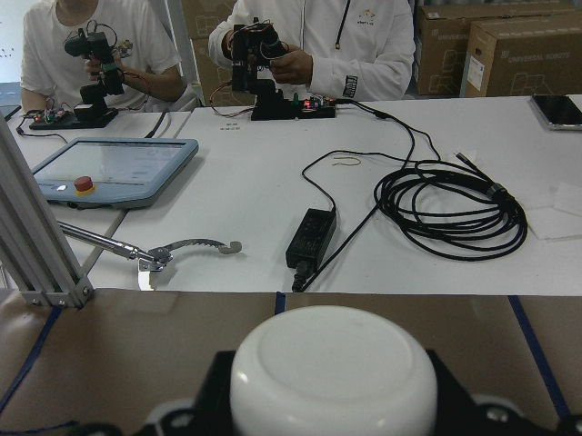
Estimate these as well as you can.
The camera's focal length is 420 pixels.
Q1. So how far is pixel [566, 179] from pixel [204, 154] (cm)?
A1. 66.9 centimeters

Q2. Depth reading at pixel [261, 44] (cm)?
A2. 101.0 centimeters

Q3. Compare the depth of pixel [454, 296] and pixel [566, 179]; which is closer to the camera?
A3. Pixel [454, 296]

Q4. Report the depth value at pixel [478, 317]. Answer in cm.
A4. 41.4 centimeters

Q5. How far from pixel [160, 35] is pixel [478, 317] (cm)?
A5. 129.5 centimeters

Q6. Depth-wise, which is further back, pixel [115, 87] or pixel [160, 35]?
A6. Pixel [160, 35]

